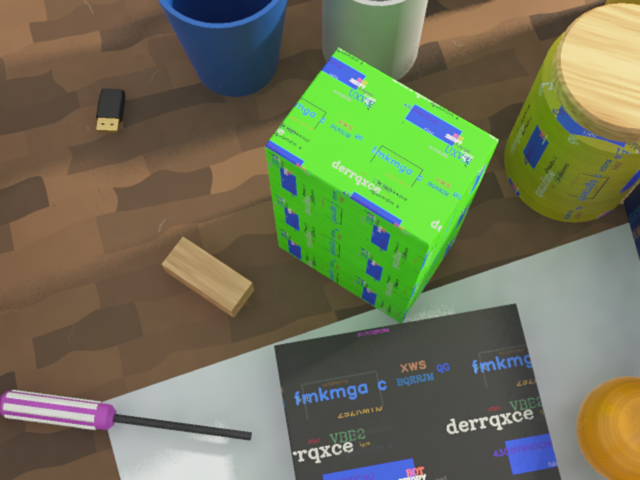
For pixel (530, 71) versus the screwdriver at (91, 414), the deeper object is pixel (530, 71).
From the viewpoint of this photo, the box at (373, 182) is 0.428m away.
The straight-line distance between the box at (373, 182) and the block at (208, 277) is 0.170m.
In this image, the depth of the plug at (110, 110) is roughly 0.606m.
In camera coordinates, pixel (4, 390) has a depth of 0.553m.
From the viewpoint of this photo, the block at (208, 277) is 0.558m away.
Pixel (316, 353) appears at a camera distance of 0.536m.
